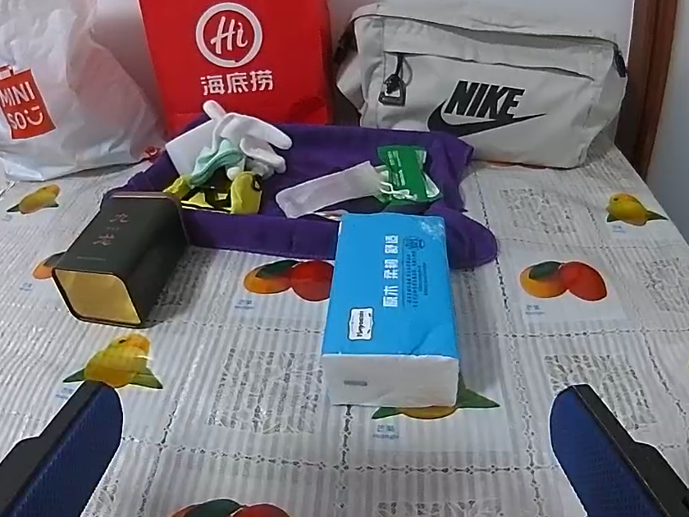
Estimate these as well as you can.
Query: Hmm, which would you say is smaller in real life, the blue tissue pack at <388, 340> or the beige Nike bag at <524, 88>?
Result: the blue tissue pack
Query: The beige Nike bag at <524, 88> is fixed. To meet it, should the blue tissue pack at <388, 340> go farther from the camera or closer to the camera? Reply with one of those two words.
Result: farther
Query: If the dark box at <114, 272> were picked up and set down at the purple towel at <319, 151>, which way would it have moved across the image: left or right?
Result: right
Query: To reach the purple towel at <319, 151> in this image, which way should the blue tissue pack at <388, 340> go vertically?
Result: up
